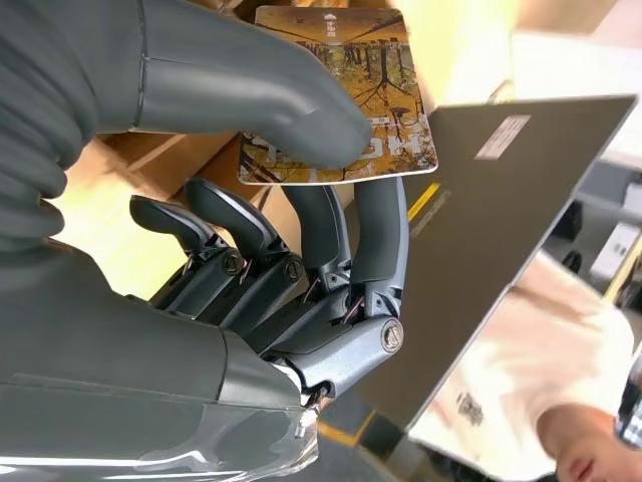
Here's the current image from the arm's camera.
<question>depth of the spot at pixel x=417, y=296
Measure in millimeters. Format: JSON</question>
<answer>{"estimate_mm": 370}</answer>
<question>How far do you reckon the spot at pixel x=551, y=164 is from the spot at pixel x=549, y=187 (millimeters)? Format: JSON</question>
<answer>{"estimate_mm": 31}</answer>
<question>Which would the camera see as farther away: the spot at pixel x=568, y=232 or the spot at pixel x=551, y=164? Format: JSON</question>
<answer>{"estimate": "spot at pixel x=568, y=232"}</answer>
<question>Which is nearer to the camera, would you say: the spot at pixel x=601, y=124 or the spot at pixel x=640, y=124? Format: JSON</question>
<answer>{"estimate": "spot at pixel x=601, y=124"}</answer>
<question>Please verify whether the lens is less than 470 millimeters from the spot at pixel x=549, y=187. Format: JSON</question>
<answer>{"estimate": true}</answer>
